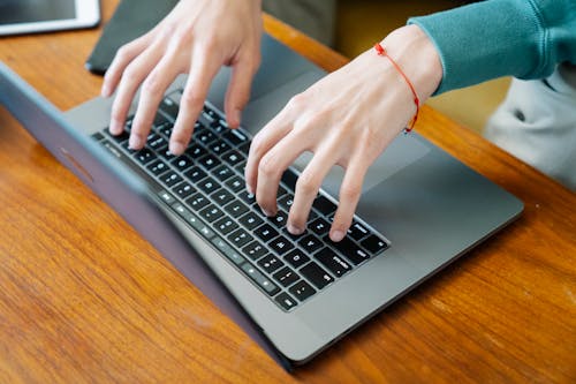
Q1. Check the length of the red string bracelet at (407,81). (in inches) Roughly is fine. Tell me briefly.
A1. I'd say 3 inches.

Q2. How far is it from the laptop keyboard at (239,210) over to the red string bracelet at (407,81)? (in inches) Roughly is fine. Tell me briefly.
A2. I get 7 inches.

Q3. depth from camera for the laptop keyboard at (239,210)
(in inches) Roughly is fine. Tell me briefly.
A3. Depth: 36 inches.

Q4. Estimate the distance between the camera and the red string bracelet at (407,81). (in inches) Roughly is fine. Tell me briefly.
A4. The depth is 36 inches.

